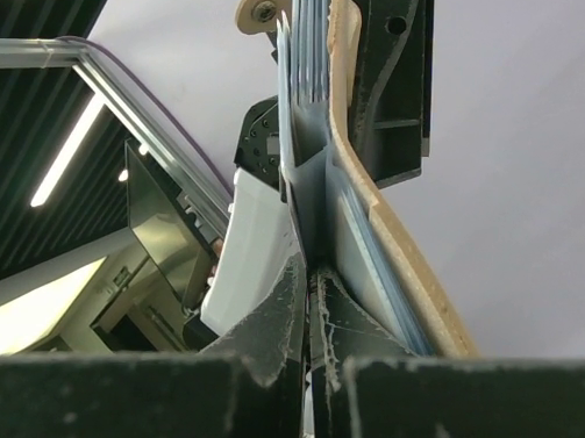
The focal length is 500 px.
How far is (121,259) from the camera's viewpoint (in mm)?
4395

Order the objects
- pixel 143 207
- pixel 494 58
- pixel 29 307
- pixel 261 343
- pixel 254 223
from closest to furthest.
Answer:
1. pixel 261 343
2. pixel 254 223
3. pixel 494 58
4. pixel 143 207
5. pixel 29 307

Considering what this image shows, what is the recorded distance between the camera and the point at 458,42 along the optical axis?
60.2cm

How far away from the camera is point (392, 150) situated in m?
0.23

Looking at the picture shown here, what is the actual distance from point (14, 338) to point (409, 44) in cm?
477.1

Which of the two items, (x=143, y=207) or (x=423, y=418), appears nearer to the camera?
(x=423, y=418)

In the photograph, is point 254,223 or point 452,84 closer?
point 254,223

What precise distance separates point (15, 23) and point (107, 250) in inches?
96.59

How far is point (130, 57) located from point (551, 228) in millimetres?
692

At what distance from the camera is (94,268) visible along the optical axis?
14.492ft

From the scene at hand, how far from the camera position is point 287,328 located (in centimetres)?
9.1

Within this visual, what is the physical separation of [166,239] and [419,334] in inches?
28.07

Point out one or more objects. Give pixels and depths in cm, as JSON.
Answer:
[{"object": "card holder", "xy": [404, 274], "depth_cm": 10.0}]

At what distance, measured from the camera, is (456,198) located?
662 millimetres

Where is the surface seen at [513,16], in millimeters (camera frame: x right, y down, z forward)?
(258, -237, 568)

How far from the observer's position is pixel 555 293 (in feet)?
2.12

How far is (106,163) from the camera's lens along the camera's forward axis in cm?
401.9

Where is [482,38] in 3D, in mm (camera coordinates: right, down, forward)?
(229, -217, 590)
